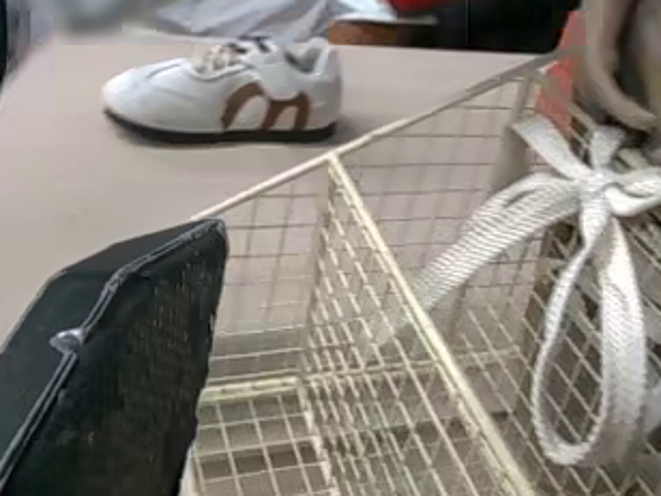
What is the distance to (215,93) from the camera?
1.805ft

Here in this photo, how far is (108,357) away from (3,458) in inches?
0.49

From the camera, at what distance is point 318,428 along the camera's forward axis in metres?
0.37

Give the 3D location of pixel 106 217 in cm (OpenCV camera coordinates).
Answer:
(-11.9, -1.7, 47.5)

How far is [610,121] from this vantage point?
243mm

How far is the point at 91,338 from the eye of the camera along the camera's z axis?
2.86 inches

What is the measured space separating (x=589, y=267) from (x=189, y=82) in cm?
38.2

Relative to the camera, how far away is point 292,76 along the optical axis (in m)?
0.56

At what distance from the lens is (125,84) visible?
54.9 cm

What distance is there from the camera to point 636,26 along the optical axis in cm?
22.6

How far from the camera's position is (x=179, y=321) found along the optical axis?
89mm

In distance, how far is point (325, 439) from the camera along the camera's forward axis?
0.36 m

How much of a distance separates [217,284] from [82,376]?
32mm

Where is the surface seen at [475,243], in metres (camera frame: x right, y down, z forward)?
(0.044, -0.001, 0.255)

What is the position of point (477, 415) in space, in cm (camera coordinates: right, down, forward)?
(3.5, 3.9, 19.9)

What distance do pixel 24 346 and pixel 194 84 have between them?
49.2 cm
